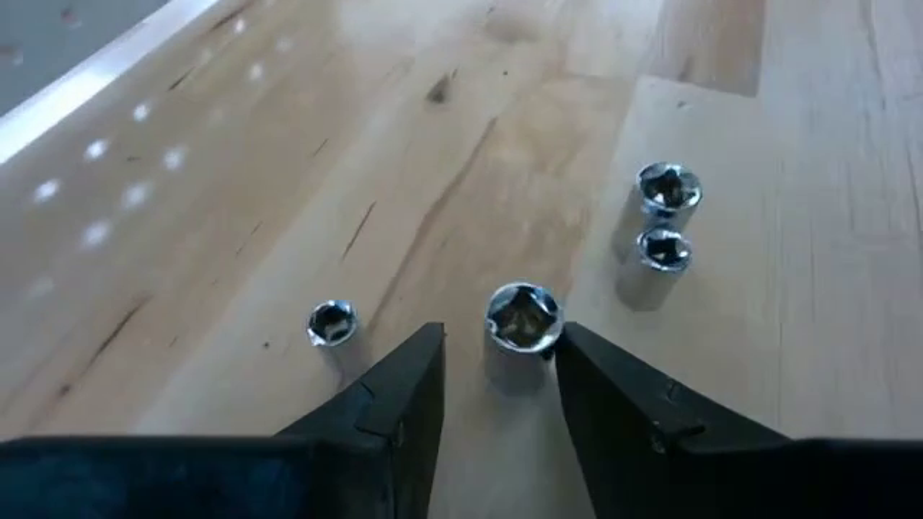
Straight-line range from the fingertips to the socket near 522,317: 1.1 centimetres.
